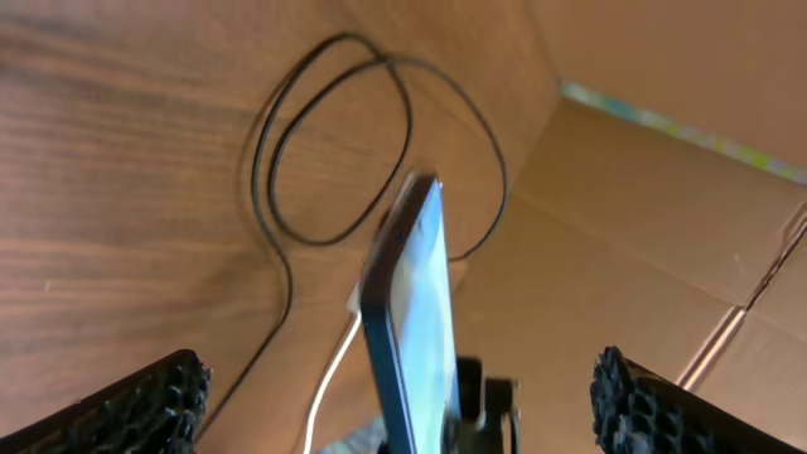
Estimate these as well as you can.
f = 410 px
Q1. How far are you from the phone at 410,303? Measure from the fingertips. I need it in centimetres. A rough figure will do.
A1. 2

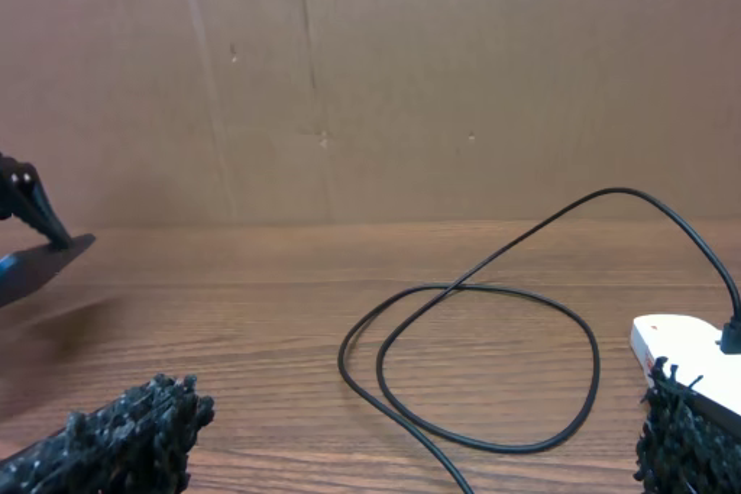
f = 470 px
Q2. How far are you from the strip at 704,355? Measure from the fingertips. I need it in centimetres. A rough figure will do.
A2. 27

